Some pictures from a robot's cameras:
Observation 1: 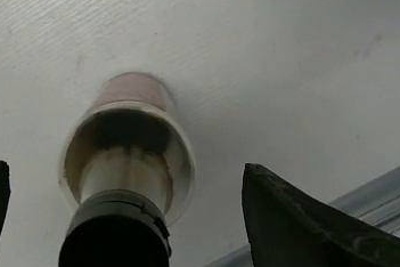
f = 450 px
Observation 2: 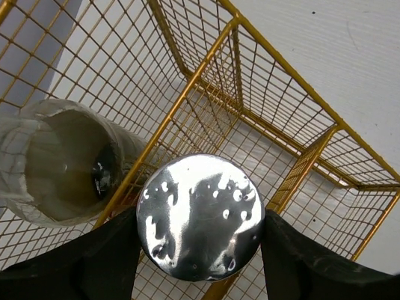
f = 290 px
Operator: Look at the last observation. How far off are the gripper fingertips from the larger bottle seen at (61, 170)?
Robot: Distance is 6.9 cm.
